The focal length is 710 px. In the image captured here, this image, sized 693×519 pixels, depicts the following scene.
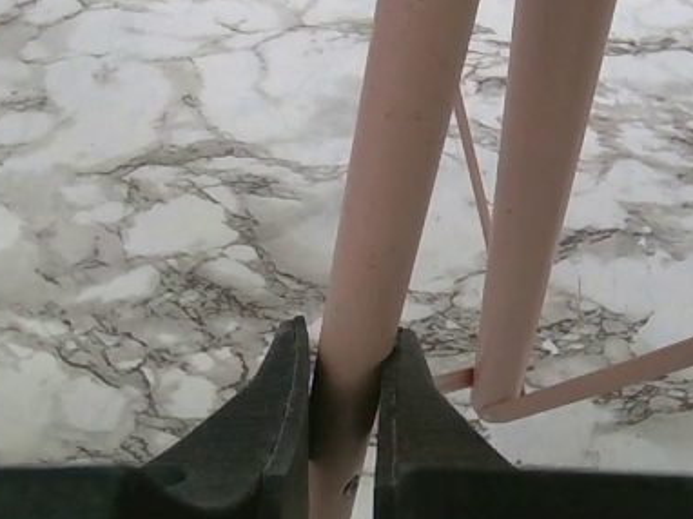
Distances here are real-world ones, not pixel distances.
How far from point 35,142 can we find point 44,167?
0.022m

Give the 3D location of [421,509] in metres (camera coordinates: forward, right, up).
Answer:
(0.033, 0.003, -0.011)

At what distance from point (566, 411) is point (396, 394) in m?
0.246

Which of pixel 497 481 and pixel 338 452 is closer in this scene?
pixel 497 481

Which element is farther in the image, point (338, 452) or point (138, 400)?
point (138, 400)

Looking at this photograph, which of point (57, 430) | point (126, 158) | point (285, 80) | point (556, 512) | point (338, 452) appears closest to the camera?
point (556, 512)

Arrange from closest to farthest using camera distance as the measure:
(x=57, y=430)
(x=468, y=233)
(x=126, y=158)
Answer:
1. (x=57, y=430)
2. (x=468, y=233)
3. (x=126, y=158)

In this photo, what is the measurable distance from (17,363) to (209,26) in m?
0.252

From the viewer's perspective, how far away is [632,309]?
354 mm

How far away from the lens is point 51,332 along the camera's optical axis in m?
0.353

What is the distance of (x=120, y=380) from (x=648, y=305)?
0.861ft

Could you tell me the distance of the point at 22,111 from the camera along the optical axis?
1.427 feet

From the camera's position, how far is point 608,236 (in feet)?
1.243

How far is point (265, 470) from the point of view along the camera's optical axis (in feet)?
0.253

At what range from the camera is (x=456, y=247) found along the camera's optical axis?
376 millimetres

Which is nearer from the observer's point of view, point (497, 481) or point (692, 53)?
point (497, 481)

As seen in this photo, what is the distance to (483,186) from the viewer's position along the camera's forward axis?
39.9 centimetres

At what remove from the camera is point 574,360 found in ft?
1.113

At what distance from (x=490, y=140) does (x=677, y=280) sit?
13.2 cm

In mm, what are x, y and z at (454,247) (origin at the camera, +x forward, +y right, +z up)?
(376, 58, 6)

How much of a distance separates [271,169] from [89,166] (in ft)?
0.338

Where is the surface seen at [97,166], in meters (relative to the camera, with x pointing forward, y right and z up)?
(0.411, -0.141, 0.053)

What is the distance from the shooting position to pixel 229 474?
0.248 feet
